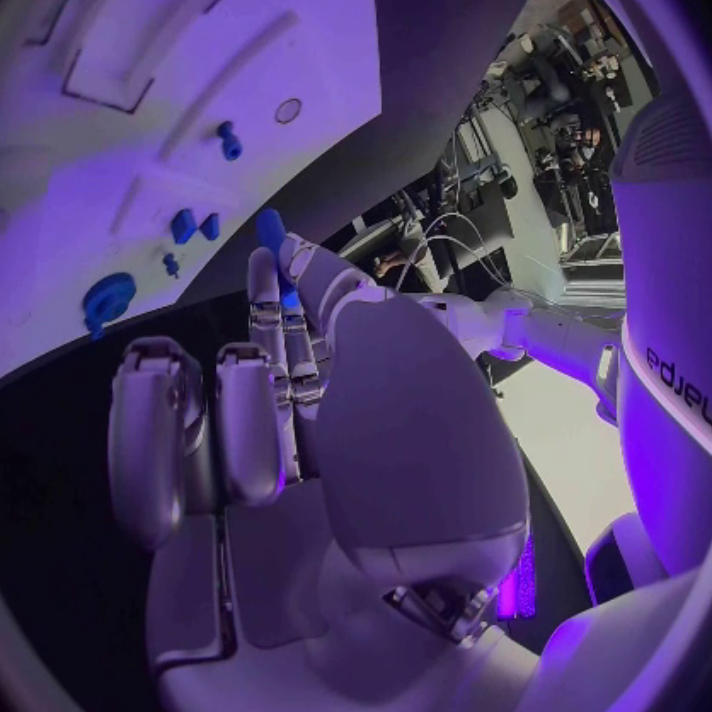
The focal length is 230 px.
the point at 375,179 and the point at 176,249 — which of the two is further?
the point at 375,179

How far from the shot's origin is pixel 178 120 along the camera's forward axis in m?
0.079

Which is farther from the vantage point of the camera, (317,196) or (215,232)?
(317,196)

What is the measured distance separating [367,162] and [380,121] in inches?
3.77

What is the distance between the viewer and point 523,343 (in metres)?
0.401

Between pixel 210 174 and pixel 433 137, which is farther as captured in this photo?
pixel 433 137

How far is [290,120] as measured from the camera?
13.7 cm

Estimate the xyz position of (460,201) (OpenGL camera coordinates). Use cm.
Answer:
(68.8, 78.5, -126.5)

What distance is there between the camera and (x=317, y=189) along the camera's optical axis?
31.0 cm

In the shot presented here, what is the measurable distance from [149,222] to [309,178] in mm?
198

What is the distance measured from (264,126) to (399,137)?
0.245 metres

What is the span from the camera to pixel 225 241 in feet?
0.858

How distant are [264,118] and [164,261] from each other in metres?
0.149

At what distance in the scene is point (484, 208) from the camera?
1220 mm

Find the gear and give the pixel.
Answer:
(108, 298)

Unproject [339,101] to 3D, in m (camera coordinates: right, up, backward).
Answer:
(-0.011, 0.178, -0.151)

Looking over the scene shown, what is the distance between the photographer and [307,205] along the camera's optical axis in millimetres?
340

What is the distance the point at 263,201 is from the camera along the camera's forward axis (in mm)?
237
